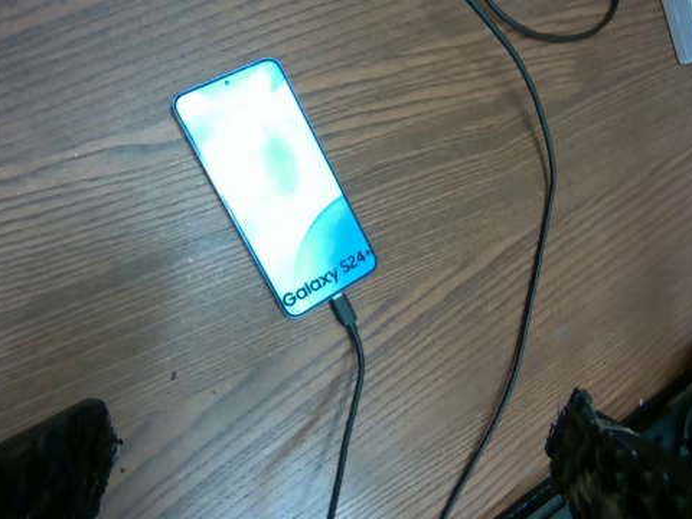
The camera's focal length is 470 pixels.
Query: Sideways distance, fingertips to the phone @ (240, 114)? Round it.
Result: Left 6 cm.
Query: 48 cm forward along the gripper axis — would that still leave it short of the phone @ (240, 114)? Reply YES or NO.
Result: NO.
